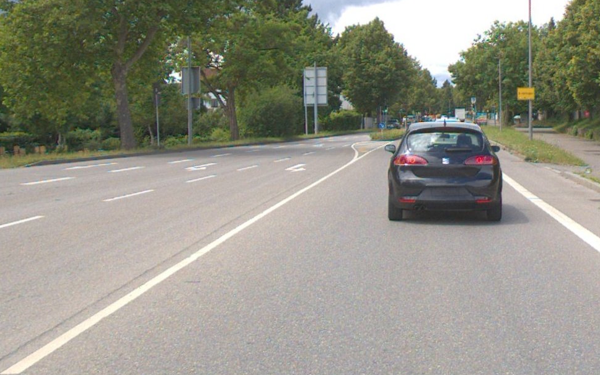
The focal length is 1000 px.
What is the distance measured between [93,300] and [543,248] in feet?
18.0

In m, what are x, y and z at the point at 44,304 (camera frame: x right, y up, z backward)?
(-2.12, -0.92, -8.81)

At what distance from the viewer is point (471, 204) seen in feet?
45.4

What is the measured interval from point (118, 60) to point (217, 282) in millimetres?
38139

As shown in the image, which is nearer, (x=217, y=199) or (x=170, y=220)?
(x=170, y=220)

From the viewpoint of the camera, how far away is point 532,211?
16813 mm

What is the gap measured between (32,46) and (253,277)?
36269 mm

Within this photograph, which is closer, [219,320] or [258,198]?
[219,320]

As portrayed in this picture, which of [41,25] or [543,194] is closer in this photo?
[543,194]

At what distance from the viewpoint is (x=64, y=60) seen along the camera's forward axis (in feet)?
144

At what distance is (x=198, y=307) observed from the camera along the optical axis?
336 inches

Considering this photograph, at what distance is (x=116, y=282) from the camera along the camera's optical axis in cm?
987

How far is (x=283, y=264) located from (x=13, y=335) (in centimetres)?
377

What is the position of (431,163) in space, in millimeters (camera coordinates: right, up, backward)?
(1854, 318, -14039)

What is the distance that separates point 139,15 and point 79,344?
3752cm

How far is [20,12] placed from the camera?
4316 cm

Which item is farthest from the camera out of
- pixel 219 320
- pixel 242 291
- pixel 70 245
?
pixel 70 245

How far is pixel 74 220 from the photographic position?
15.8 meters

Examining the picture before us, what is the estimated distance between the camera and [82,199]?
2020 cm

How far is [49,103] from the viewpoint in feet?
166

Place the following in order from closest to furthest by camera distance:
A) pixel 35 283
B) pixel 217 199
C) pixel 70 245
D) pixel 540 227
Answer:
pixel 35 283 < pixel 70 245 < pixel 540 227 < pixel 217 199

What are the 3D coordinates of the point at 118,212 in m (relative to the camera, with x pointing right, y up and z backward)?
(-2.97, -0.37, -17.14)

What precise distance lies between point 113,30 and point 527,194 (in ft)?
92.8
